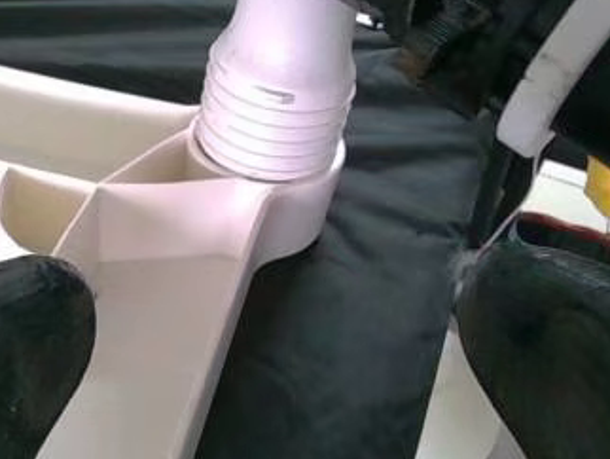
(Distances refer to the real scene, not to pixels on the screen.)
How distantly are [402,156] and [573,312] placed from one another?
0.279 m

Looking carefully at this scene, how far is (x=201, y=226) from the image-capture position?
10.08 inches

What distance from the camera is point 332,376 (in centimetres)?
25.1

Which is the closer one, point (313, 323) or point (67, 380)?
point (67, 380)

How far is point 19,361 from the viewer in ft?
0.250

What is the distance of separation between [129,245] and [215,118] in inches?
2.06

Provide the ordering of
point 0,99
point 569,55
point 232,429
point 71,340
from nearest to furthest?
point 71,340 < point 569,55 < point 232,429 < point 0,99

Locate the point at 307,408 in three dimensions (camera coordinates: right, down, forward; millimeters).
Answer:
(1, 55, 239)

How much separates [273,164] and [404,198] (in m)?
0.088

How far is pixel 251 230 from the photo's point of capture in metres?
0.258

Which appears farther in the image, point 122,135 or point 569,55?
point 122,135

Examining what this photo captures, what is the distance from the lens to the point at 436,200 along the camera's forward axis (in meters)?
0.337

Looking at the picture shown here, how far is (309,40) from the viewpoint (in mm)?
230

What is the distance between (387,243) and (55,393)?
0.230 metres

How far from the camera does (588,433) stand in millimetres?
77

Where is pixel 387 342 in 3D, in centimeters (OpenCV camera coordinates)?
(2.8, 3.8, 26.7)

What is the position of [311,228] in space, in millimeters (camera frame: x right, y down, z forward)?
(2, 0, 290)

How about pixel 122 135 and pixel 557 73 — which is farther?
pixel 122 135

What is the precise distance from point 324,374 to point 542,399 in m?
0.170

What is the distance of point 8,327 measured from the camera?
7.6cm

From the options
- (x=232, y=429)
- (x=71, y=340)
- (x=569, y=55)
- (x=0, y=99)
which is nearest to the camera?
(x=71, y=340)

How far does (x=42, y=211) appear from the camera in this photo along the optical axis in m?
0.252

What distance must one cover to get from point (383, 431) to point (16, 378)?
0.583ft
